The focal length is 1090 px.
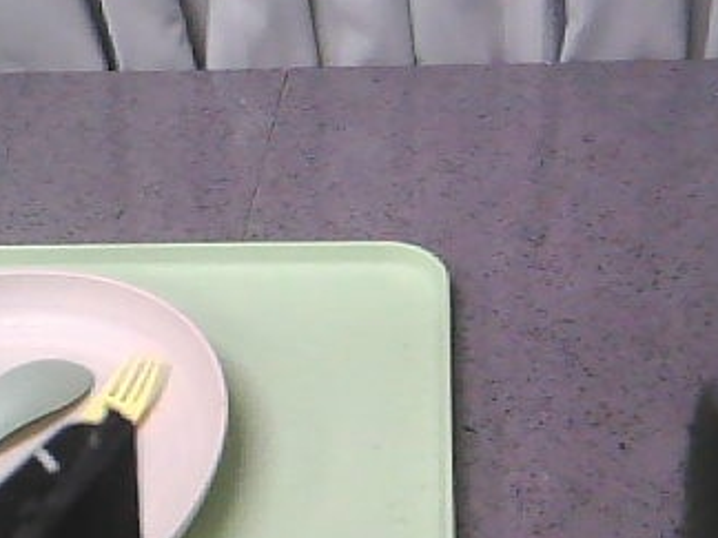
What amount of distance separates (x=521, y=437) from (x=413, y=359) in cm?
6.6

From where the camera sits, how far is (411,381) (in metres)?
0.50

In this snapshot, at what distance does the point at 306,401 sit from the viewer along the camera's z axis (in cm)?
49.6

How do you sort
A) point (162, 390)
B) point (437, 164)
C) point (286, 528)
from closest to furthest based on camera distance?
1. point (286, 528)
2. point (162, 390)
3. point (437, 164)

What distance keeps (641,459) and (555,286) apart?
0.394 feet

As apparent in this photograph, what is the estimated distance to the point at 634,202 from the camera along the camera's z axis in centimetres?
61.7

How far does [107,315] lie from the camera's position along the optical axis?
0.53 metres

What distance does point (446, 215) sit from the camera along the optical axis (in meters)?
0.62

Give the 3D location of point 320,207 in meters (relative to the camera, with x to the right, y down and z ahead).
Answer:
(-0.022, -0.036, 0.631)

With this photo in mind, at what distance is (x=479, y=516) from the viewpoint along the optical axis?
0.45 metres

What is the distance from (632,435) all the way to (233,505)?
0.17m

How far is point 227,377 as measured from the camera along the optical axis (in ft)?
1.68

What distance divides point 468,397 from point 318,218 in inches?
6.62

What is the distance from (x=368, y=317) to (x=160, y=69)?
0.33 meters

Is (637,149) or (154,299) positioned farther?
(637,149)

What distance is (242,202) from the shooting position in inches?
25.24

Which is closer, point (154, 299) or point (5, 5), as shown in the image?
point (154, 299)

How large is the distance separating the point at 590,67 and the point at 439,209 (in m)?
0.20

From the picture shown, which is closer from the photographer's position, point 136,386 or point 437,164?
point 136,386

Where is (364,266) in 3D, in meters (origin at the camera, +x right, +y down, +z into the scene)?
(0.003, -0.001, 0.574)

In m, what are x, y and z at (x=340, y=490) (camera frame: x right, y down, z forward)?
(-0.008, 0.090, 0.455)

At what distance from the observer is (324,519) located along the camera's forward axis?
444 millimetres

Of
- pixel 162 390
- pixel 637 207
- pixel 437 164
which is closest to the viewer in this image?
pixel 162 390
